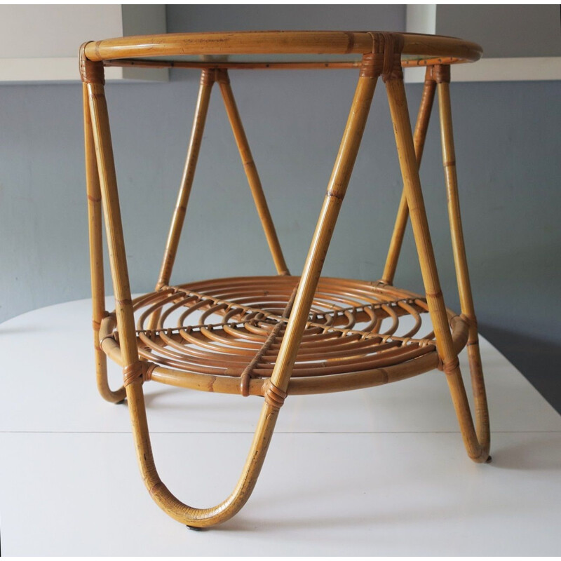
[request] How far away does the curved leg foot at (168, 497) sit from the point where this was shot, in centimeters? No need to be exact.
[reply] 121
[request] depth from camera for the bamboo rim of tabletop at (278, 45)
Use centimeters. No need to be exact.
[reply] 109
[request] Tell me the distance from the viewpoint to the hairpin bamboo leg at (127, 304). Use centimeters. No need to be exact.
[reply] 123
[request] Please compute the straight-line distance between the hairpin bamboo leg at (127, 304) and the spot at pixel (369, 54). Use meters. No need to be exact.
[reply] 0.40
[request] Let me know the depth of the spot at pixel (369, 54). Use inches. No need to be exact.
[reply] 45
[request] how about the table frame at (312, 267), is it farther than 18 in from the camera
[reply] Yes
